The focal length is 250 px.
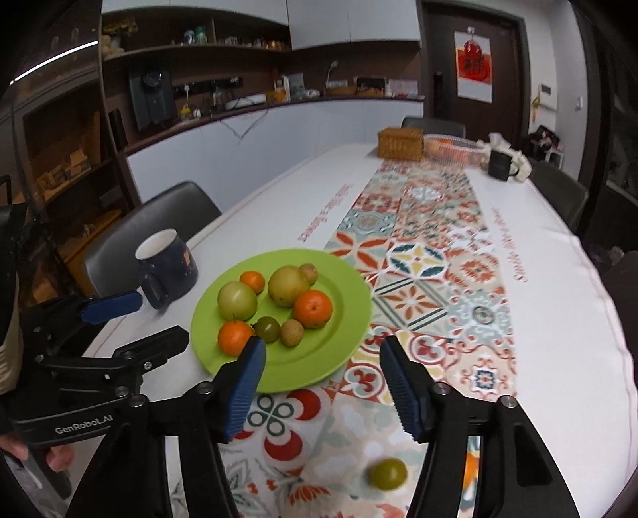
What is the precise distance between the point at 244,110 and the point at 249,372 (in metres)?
1.41

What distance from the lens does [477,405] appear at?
70 mm

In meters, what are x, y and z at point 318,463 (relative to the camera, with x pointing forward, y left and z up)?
(0.163, 0.004, -0.160)

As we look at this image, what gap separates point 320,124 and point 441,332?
2.00 meters

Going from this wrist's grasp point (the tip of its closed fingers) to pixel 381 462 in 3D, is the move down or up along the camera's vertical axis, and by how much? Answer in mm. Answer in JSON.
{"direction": "down", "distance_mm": 109}

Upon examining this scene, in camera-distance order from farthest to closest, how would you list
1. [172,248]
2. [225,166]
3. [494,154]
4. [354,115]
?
[354,115]
[225,166]
[494,154]
[172,248]

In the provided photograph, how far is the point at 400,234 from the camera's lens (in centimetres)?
40.8

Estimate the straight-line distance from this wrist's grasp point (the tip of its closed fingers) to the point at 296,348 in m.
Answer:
0.13

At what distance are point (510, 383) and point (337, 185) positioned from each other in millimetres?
573

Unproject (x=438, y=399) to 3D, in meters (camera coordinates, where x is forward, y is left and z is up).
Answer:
(0.072, -0.041, -0.044)

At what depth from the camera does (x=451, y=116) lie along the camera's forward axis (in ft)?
5.43

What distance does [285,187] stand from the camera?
2.115 feet

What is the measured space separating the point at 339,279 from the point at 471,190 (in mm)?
518

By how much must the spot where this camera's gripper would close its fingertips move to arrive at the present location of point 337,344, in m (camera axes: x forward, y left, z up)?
(0.111, -0.014, -0.034)

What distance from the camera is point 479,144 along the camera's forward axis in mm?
734

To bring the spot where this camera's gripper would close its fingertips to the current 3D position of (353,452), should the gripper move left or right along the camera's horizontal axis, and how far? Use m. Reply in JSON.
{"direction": "right", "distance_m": 0.025}

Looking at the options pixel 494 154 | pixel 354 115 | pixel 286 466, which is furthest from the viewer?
pixel 354 115

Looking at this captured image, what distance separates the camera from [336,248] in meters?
0.39

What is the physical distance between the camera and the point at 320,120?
1.74 metres

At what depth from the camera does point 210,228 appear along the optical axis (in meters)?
0.50

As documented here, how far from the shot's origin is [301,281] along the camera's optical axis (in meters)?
0.28

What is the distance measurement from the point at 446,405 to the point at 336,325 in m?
0.20

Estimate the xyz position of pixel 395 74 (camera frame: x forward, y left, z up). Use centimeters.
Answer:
(146.8, -60.5, 165.2)

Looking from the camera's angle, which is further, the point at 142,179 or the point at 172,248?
the point at 142,179

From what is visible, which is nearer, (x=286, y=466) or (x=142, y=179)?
(x=286, y=466)

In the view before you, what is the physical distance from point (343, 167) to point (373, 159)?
0.469ft

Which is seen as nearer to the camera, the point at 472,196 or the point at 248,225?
the point at 248,225
